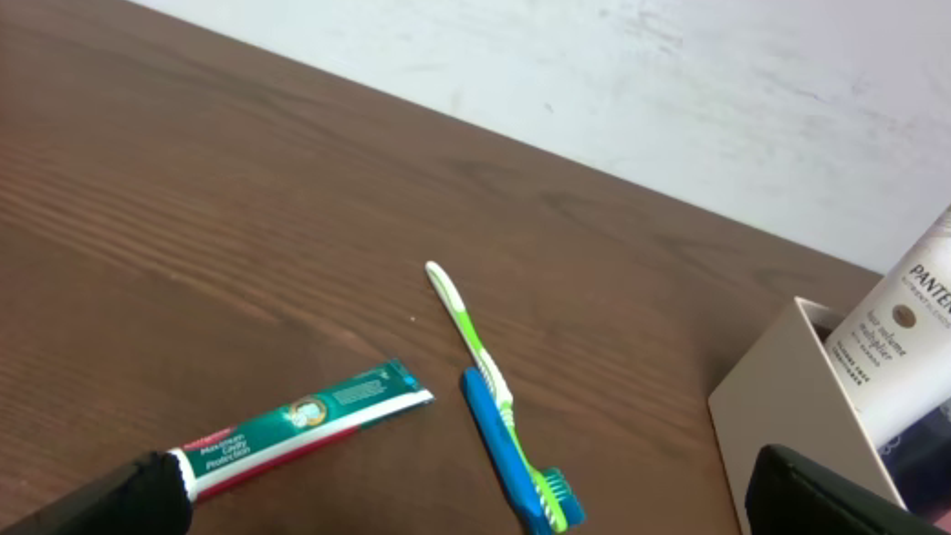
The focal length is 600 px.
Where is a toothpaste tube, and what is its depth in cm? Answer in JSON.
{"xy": [256, 444], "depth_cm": 24.0}
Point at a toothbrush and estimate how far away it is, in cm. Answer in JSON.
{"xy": [555, 497], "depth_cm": 27.4}
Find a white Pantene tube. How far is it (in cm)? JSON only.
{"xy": [942, 320], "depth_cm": 24.9}
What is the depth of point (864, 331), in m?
0.278
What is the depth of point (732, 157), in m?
0.581
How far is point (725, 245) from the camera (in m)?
0.565
